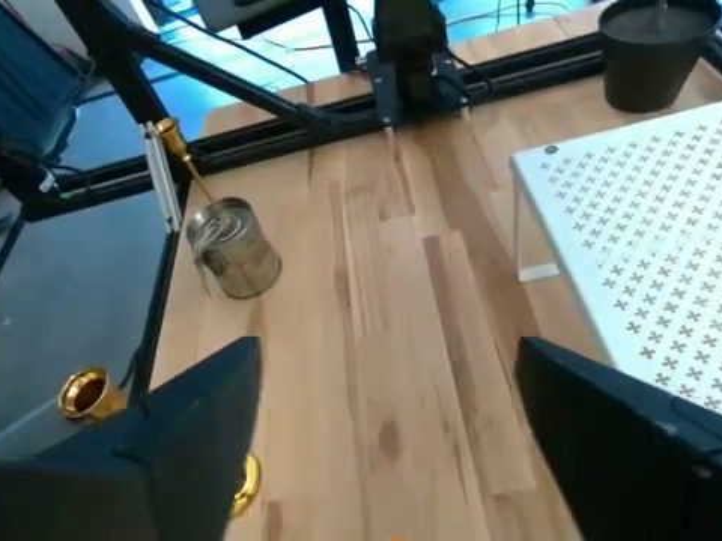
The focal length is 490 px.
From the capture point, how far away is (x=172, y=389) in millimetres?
77

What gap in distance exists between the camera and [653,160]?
13.65 inches

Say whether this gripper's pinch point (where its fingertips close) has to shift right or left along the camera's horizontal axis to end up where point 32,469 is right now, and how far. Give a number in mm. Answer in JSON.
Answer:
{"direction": "left", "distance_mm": 36}

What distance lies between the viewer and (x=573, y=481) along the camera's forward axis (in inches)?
3.39

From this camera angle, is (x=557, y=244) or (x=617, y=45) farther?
(x=617, y=45)

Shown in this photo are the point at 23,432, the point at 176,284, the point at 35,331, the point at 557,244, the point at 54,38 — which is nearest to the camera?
the point at 557,244

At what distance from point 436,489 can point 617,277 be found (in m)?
0.217

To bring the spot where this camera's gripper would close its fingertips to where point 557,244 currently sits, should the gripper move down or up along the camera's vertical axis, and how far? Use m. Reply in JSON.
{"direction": "up", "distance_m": 0.036}

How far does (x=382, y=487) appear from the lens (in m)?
0.401

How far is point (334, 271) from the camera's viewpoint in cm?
56.1

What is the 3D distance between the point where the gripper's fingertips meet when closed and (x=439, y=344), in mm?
371

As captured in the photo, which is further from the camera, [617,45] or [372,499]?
[617,45]

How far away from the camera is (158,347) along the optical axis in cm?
54.9

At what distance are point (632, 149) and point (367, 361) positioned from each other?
0.287 metres

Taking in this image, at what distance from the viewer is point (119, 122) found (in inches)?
113.95

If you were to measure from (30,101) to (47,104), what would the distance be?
13.7cm

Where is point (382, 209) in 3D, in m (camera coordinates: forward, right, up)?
(0.605, 0.027, 0.075)

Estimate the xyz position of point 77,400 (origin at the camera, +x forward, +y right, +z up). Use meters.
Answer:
(0.289, -0.171, -0.079)

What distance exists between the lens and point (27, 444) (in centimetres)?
149.7

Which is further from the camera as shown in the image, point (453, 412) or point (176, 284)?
point (176, 284)

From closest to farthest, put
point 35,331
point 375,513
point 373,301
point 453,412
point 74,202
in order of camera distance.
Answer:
point 375,513 < point 453,412 < point 373,301 < point 74,202 < point 35,331

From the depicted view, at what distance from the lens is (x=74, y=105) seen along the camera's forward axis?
124.30 inches

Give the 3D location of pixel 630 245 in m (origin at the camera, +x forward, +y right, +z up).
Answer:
(0.308, 0.170, 0.016)

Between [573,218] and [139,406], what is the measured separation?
1.046ft

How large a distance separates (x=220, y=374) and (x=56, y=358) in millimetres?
1985

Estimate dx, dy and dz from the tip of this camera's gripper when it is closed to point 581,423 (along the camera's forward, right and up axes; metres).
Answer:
(-0.026, 0.029, -0.007)

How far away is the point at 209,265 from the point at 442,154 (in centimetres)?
33.1
